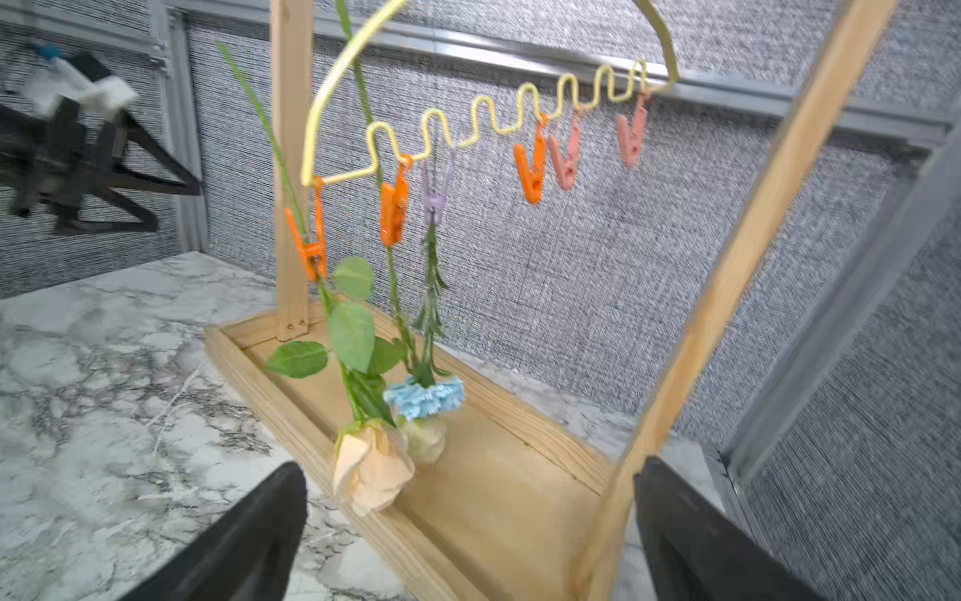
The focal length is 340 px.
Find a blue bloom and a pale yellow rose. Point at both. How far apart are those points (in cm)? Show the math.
Blue bloom: at (423, 397), depth ≈ 30.7 cm
Pale yellow rose: at (427, 438), depth ≈ 35.5 cm
Offset in the image plane ≈ 5.5 cm
Depth offset = 35.5 − 30.7 = 4.8 cm
Distance = √(offset in the image plane² + depth offset²) = √(5.5² + 4.8²) = 7.3 cm
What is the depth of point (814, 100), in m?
0.16
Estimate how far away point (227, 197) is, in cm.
78.5
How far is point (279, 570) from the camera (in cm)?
7.7
